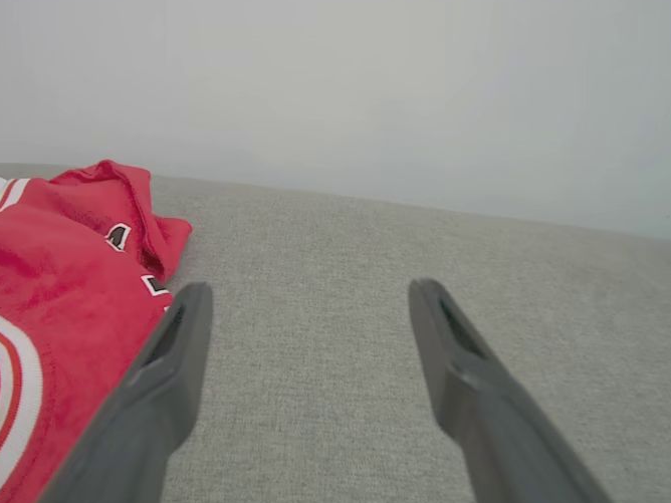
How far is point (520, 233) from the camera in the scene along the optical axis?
42.2 centimetres

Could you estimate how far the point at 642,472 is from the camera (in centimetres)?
24.7

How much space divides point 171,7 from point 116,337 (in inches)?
14.59

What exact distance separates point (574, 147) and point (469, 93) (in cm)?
15.1

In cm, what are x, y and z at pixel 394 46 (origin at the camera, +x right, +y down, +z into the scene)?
(5.9, -21.2, 50.4)

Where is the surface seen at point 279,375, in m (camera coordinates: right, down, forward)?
(-0.030, 0.064, 0.261)

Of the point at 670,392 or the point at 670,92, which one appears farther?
the point at 670,92

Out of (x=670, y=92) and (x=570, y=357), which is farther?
(x=670, y=92)

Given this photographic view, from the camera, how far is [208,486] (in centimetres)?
21.1

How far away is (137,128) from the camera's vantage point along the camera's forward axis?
0.536 meters

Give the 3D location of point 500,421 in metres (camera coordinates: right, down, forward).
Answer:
(0.023, 0.024, 0.074)

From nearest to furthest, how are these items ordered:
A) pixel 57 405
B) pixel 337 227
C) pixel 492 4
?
pixel 57 405
pixel 337 227
pixel 492 4

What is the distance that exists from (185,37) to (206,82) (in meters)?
0.049

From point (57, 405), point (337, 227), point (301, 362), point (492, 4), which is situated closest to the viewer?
point (57, 405)

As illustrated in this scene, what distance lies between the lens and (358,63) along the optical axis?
51.1cm

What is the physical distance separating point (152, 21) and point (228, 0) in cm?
8.0

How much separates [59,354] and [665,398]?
1.030ft

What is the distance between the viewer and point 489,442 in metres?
0.073

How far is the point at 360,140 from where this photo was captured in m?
0.563

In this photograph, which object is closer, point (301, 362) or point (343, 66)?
point (301, 362)

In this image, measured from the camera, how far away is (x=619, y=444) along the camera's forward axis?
0.257 meters

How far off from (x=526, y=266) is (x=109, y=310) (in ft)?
0.941

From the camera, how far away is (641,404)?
281mm
